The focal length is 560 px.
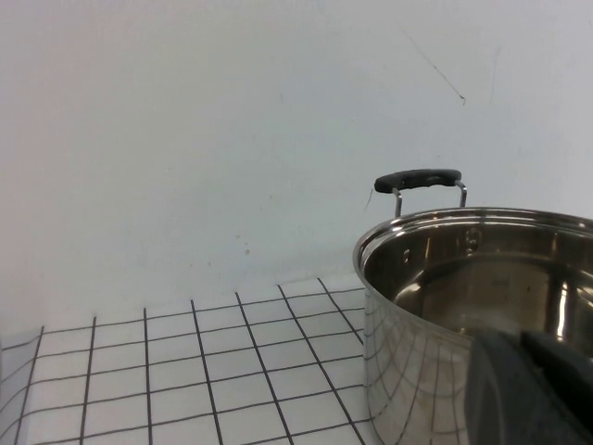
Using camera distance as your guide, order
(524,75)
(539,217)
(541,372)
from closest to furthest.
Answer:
(541,372) < (539,217) < (524,75)

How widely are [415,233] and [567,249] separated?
0.384 feet

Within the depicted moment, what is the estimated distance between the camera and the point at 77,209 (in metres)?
0.507

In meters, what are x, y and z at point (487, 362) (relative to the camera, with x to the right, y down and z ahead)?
(0.034, 0.023, 0.098)

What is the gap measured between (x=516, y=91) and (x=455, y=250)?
0.820ft

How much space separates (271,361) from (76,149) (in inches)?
9.77

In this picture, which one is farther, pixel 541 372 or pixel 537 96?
pixel 537 96

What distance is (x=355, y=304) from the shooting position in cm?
56.5

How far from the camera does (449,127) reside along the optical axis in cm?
62.1

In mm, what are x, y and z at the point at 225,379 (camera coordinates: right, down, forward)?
(-55, 121, 455)

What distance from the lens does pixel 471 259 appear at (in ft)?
1.604

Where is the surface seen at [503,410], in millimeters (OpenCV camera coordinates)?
(31, 26, 83)

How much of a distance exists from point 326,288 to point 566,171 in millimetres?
346

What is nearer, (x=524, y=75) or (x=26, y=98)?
(x=26, y=98)

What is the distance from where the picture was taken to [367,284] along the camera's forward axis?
346 millimetres

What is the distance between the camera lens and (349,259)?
62.9cm

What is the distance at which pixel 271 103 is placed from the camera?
0.536 m

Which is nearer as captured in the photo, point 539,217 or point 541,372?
point 541,372

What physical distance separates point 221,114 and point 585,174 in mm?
473

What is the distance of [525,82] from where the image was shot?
0.631 metres

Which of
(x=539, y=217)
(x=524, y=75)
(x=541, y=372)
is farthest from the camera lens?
(x=524, y=75)

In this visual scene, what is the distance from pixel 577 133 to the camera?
0.682 metres

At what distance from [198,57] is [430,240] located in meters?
0.259
